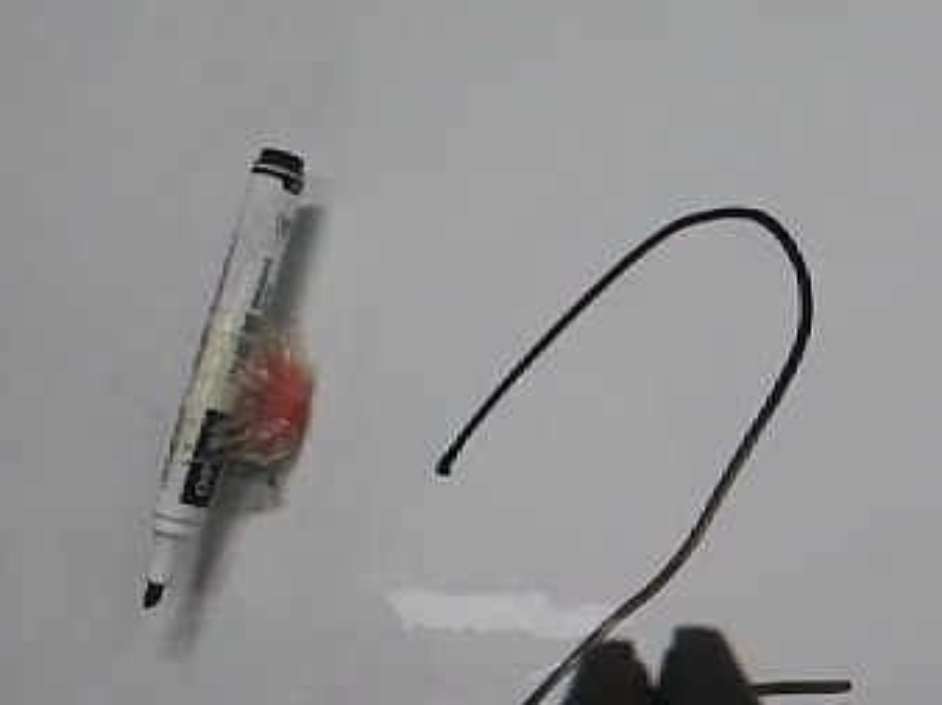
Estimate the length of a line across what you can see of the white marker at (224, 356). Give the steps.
Real size ≈ 13.5 cm
Edge pixels: (152, 604), (284, 152)
Size in the image = sqrt((284 - 152)^2 + (604 - 152)^2) = 471 px
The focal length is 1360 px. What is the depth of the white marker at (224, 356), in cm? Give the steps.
Distance from the camera = focal length * real size / size in the image = 1360 * 13.5 / 471 = 39.0 cm
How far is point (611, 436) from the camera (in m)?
0.358
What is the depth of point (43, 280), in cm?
47.5
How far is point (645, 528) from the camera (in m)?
0.347
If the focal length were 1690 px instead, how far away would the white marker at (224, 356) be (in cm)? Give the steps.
Distance from the camera = focal length * real size / size in the image = 1690 * 13.5 / 471 = 48.4 cm
